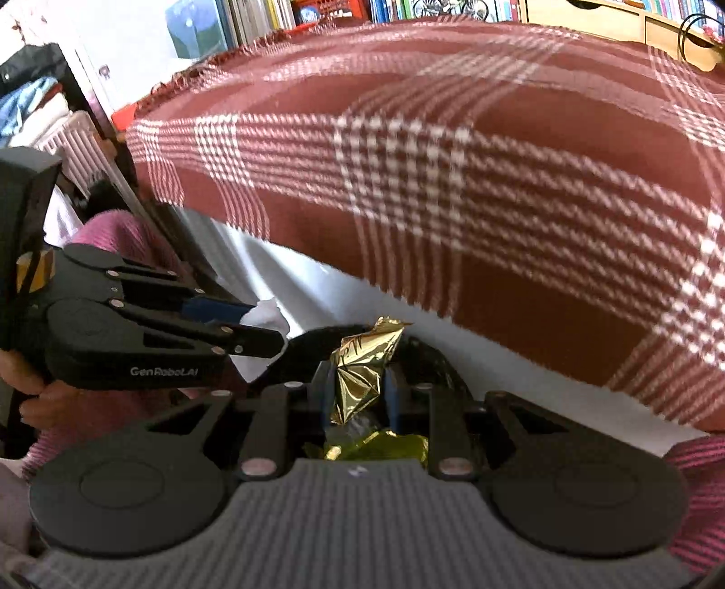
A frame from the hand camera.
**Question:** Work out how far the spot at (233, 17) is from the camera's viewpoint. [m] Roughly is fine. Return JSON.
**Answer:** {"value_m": 0.54}

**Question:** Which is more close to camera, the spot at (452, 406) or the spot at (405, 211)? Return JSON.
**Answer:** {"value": "spot at (452, 406)"}

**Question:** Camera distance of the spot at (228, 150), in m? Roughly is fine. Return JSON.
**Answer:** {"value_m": 0.29}

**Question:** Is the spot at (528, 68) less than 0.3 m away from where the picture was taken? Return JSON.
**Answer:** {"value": true}

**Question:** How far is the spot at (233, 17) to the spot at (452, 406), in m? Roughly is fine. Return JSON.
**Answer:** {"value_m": 0.85}

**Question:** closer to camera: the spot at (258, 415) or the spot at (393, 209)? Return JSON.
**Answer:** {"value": "spot at (258, 415)"}

